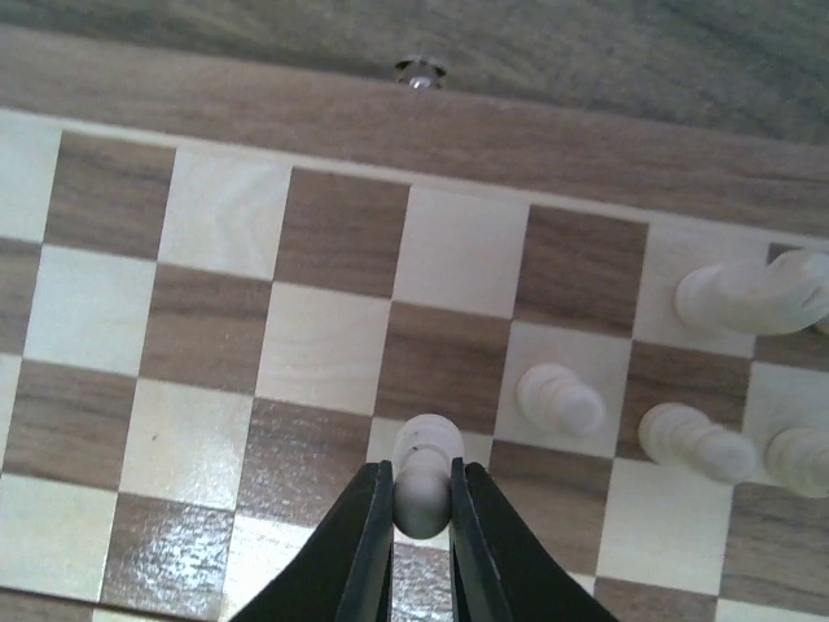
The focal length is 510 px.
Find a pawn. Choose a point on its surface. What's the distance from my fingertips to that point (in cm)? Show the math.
Where the fingertips would meet: pixel (420, 493), depth: about 9.5 cm
Pawn: pixel (678, 434), depth: about 11.3 cm
Ahead = object depth - fingertip depth = 11.3 - 9.5 = 1.8 cm
Right of the fingertips: about 5.8 cm
Down from the fingertips: about -0.7 cm
Distance = sqrt(ahead^2 + right^2 + down^2) = sqrt(1.8^2 + 5.8^2 + (-0.7)^2) = 6.1 cm
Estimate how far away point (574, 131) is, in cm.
12.8
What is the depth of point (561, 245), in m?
0.128
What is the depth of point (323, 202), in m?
0.129
